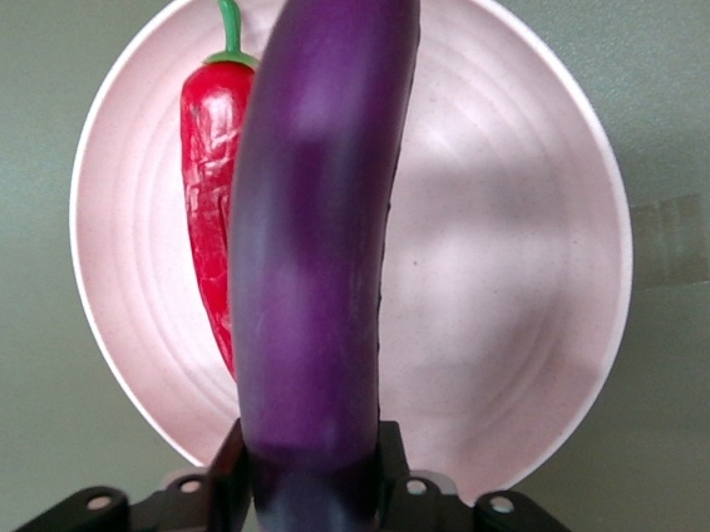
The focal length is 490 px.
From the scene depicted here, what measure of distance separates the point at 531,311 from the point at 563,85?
0.074 meters

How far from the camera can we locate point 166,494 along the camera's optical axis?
113 mm

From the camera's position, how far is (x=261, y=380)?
10.8cm

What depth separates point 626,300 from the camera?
0.470ft

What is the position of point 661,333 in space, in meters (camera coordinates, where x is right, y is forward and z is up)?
(0.106, 0.169, -0.023)

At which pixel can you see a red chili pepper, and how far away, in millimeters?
(207,193), 165 millimeters

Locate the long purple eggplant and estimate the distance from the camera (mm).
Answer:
[319,244], 96 mm

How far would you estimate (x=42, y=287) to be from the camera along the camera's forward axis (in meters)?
0.233

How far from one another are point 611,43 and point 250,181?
0.412ft

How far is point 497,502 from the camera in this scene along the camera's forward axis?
109 mm

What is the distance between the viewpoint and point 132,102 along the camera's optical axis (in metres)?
0.173

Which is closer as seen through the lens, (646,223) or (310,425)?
(310,425)

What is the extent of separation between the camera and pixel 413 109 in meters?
0.165

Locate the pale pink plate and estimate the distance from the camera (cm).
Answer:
(506, 269), 16.9 cm

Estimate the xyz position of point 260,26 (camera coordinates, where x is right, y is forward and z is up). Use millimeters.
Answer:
(-32, 163, 81)

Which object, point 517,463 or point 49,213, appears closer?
point 517,463

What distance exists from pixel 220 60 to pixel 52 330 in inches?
6.60

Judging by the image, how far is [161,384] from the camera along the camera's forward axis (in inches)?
7.93

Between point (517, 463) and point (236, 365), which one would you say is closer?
point (236, 365)

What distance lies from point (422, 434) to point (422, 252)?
0.071m
